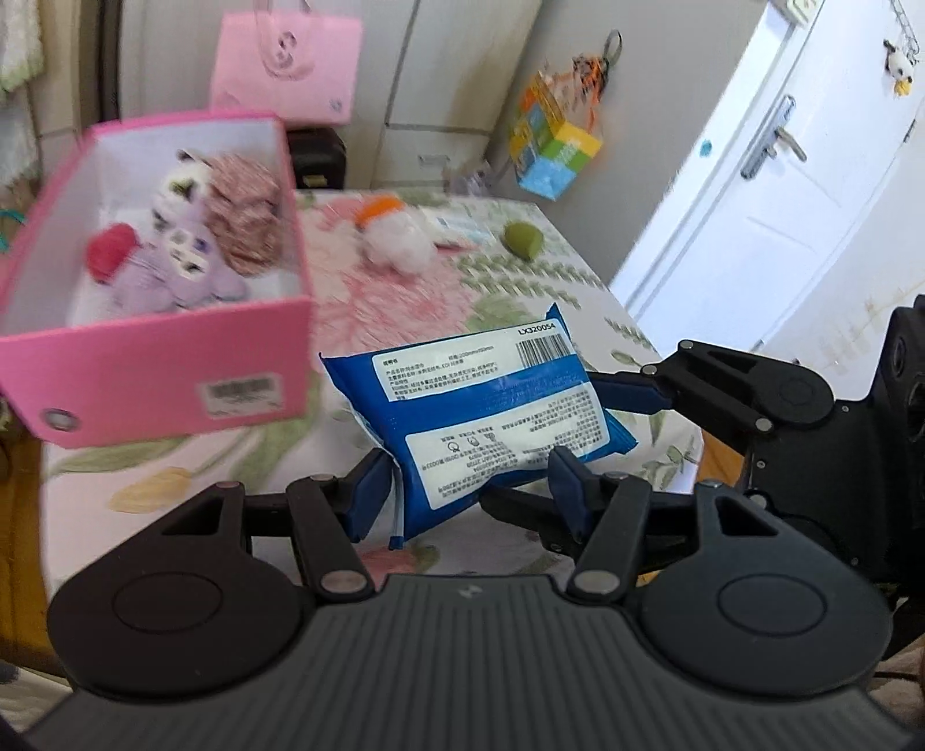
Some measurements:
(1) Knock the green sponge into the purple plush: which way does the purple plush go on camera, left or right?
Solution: left
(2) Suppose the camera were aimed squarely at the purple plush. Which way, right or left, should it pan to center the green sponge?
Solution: right
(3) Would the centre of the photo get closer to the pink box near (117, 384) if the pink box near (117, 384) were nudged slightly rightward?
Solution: yes
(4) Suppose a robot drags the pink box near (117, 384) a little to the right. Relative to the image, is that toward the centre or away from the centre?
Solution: toward the centre
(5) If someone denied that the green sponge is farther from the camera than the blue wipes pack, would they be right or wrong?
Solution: wrong
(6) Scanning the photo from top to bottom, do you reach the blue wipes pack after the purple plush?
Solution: yes
